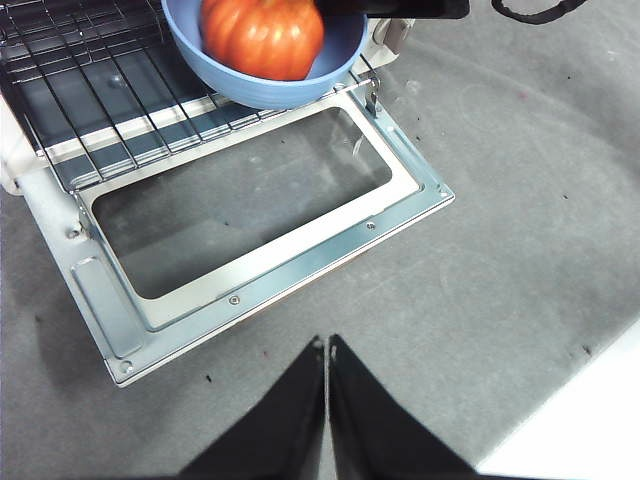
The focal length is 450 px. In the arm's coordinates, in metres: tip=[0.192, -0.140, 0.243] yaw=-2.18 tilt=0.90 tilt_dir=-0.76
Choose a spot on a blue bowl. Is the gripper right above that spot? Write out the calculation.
Blue bowl: pixel (345, 32)
Going straight down, the gripper lands at: (271, 447)
Gap right in the picture ≈ 0.028 m
Gap up in the picture ≈ 0.259 m
Picture right, in the arm's axes = (cos(yaw), sin(yaw)) = (cos(-2.18), sin(-2.18)) = (-0.572, -0.820)
Picture up, in the arm's axes = (-sin(yaw), cos(yaw)) = (0.820, -0.572)
Move = gap right × picture right + gap up × picture up = 0.028 × (-0.572, -0.820) + 0.259 × (0.820, -0.572) = (0.196, -0.171) m
New position = tip + move = (0.192, -0.140) + (0.196, -0.171) = (0.388, -0.311) m
Length of the move = √(0.196² + (-0.171)²) = 0.260 m
Lined up (within 0.02 m)? 0.260 ≥ 0.02, so no
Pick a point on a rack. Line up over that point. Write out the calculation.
Rack: pixel (101, 90)
Going straight down, the gripper lands at: (271, 447)
Gap right in the picture ≈ -0.144 m
Gap up in the picture ≈ 0.233 m
Picture right, in the arm's axes = (cos(yaw), sin(yaw)) = (cos(-2.18), sin(-2.18)) = (-0.572, -0.820)
Picture up, in the arm's axes = (-sin(yaw), cos(yaw)) = (0.820, -0.572)
Move = gap right × picture right + gap up × picture up = -0.144 × (-0.572, -0.820) + 0.233 × (0.820, -0.572) = (0.273, -0.015) m
New position = tip + move = (0.192, -0.140) + (0.273, -0.015) = (0.465, -0.155) m
Length of the move = √(0.273² + (-0.015)²) = 0.273 m
Already lined up (within 0.02 m)? 0.273 ≥ 0.02, so no
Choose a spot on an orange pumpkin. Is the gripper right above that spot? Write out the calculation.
Orange pumpkin: pixel (267, 39)
Going straight down, the gripper lands at: (271, 447)
Gap right in the picture ≈ -0.026 m
Gap up in the picture ≈ 0.215 m
Picture right, in the arm's axes = (cos(yaw), sin(yaw)) = (cos(-2.18), sin(-2.18)) = (-0.572, -0.820)
Picture up, in the arm's axes = (-sin(yaw), cos(yaw)) = (0.820, -0.572)
Move = gap right × picture right + gap up × picture up = -0.026 × (-0.572, -0.820) + 0.215 × (0.820, -0.572) = (0.191, -0.102) m
New position = tip + move = (0.192, -0.140) + (0.191, -0.102) = (0.383, -0.242) m
Length of the move = √(0.191² + (-0.102)²) = 0.217 m
Lined up (within 0.02 m)? 0.217 ≥ 0.02, so no
